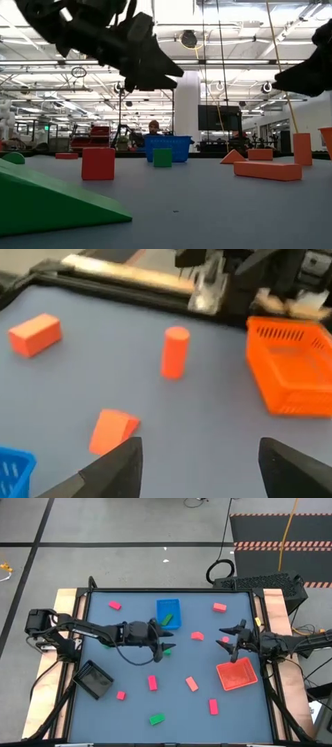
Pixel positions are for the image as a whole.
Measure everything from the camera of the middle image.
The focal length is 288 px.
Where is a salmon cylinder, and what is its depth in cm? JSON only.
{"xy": [174, 352], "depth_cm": 34.9}
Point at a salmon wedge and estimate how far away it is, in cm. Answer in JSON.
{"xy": [112, 430], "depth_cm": 28.1}
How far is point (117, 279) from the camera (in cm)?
54.7
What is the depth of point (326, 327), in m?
0.473
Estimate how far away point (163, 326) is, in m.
0.472
